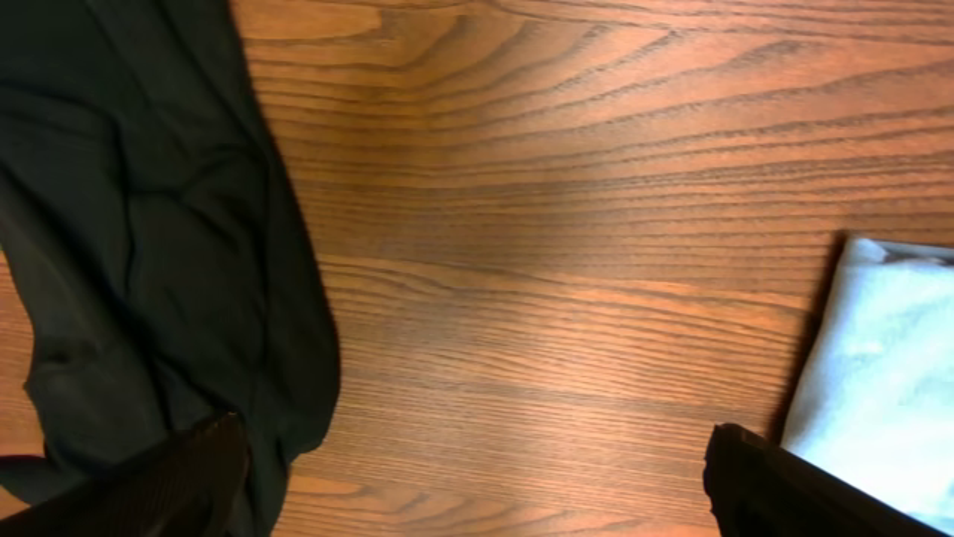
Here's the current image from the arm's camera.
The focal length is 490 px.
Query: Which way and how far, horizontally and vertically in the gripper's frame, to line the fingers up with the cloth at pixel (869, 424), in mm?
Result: The gripper should go 207 mm right and 112 mm down.
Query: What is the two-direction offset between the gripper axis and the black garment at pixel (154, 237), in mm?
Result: It's 173 mm left and 25 mm down.
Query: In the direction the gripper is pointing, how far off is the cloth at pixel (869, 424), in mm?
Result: Approximately 121 mm.
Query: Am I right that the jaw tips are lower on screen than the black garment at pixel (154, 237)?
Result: Yes.
